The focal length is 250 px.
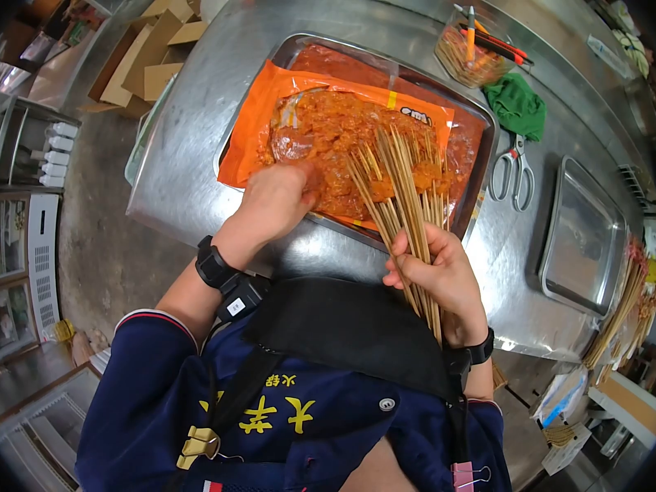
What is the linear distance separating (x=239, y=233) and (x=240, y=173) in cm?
11.7

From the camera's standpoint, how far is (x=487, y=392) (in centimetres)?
26.6

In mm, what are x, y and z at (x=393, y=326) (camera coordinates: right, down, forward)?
(63, 78, 229)

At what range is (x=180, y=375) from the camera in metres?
0.156

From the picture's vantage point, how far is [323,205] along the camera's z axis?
1.126 ft

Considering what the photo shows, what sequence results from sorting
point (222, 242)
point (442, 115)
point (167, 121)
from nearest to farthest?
1. point (222, 242)
2. point (442, 115)
3. point (167, 121)

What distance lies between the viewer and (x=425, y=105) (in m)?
0.311

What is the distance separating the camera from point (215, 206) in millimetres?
378

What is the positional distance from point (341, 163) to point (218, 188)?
0.203 metres

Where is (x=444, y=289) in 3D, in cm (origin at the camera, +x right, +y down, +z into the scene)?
(10.9, 4.0, 21.7)

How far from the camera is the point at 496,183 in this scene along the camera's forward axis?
14.22 inches

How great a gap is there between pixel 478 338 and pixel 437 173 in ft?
0.662

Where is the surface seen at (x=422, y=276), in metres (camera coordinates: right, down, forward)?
(0.087, 0.028, 0.221)

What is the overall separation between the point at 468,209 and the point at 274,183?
280 mm

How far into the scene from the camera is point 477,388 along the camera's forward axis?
259 mm

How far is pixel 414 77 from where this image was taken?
324 millimetres

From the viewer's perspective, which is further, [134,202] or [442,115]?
[134,202]

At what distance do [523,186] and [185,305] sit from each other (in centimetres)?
58.9

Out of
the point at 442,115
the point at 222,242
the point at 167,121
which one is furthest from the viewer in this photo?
the point at 167,121

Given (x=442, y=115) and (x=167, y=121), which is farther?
(x=167, y=121)

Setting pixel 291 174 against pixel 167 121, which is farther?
pixel 167 121

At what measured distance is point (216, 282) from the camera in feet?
0.841

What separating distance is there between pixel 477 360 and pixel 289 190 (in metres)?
0.299
